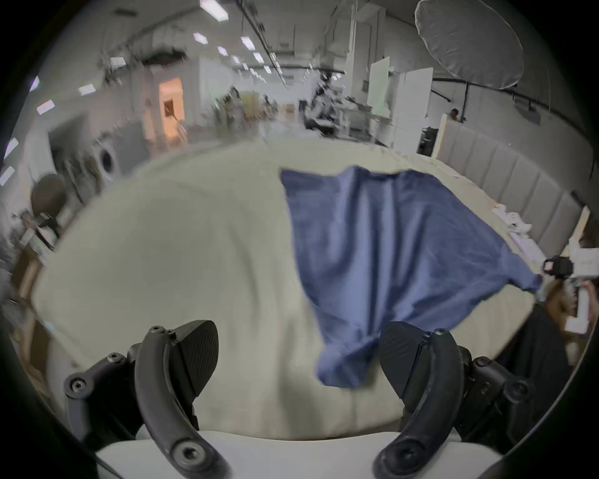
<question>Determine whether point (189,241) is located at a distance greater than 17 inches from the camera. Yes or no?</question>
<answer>no</answer>
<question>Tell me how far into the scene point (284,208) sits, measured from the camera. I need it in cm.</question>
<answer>It's 33.4 centimeters away.</answer>
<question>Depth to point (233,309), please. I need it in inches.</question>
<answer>Around 7.3 inches.</answer>
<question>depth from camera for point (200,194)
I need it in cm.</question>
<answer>The depth is 37.3 centimeters.</answer>
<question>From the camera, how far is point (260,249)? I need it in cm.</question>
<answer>I'd estimate 25.4 centimeters.</answer>
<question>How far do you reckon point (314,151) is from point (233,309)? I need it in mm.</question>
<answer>Estimated: 684 millimeters.</answer>
